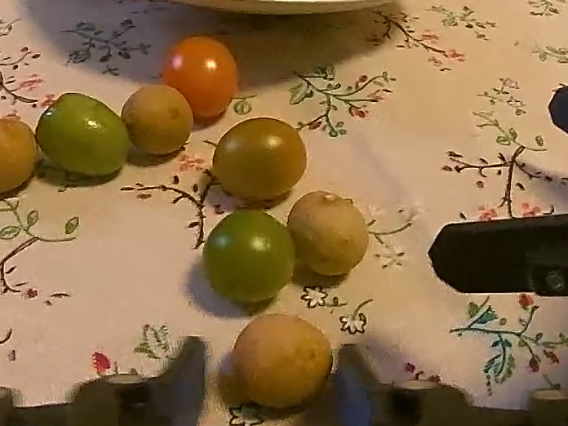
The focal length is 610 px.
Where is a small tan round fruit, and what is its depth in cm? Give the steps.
Location: (281, 355)
Edge pixels: (259, 404), (301, 320)
Apparent size = √((301 - 259)² + (404 - 320)²) = 94 px
True size ≈ 2.4 cm
Distance = focal length × true size / apparent size = 610 × 2.4 / 94 = 15.6 cm
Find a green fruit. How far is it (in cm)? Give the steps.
Location: (82, 134)
Edge pixels: (67, 171), (101, 103)
Apparent size = √((101 - 67)² + (171 - 103)²) = 76 px
True size ≈ 2.6 cm
Distance = focal length × true size / apparent size = 610 × 2.6 / 76 = 20.9 cm
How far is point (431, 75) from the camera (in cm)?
27.4
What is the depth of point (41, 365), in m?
0.16
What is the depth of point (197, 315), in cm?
17.8
